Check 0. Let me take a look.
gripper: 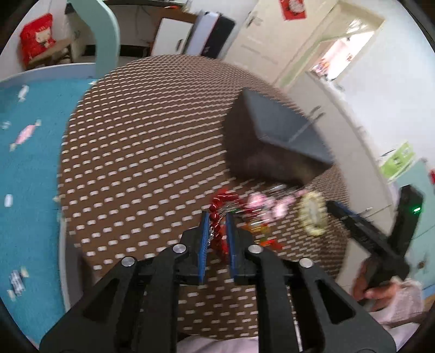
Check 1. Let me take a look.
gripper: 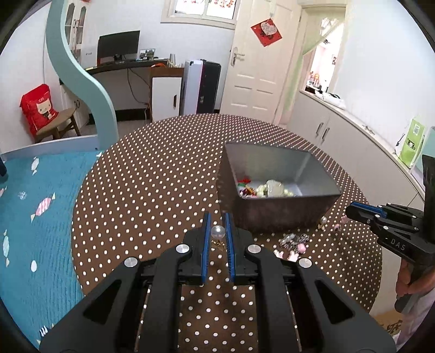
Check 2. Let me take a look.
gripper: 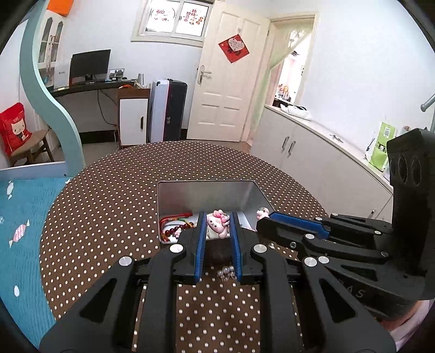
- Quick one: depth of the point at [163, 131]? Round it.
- 166 cm
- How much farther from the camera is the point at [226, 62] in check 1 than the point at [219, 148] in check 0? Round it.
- 152 cm
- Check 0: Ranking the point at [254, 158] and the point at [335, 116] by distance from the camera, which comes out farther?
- the point at [335, 116]
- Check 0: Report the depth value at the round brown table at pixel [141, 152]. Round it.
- 16 cm
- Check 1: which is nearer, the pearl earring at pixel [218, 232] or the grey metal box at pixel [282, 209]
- the pearl earring
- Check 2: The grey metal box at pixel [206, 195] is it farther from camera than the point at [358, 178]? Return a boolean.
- false
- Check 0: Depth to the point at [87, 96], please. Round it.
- 16 cm
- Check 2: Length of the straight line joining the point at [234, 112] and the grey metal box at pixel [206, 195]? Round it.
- 220 cm
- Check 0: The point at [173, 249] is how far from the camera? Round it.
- 7 cm
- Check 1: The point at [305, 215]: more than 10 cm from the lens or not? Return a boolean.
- true
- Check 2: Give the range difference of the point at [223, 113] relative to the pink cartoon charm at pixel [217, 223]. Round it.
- 206 cm
